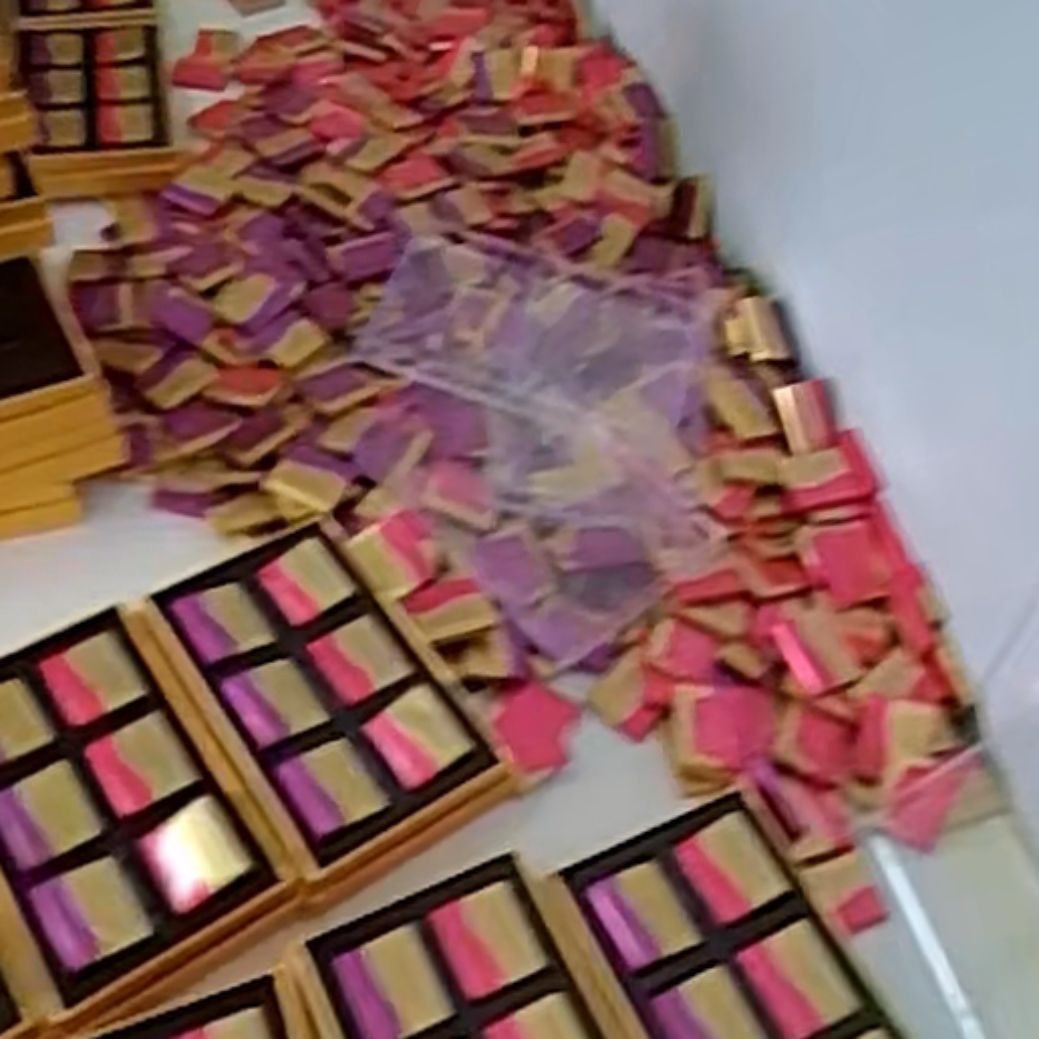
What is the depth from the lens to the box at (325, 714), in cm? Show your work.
Edge pixels: (236, 554), (417, 852)
Actual size parallel to the image plane: about 15.7 cm
Size in pixels = sqrt((417 - 236)^2 + (852 - 554)^2) = 349 px
Focal length: about 1420 px
Depth = focal length * actual size / size in pixels = 1420 * 15.7 / 349 = 63.9 cm
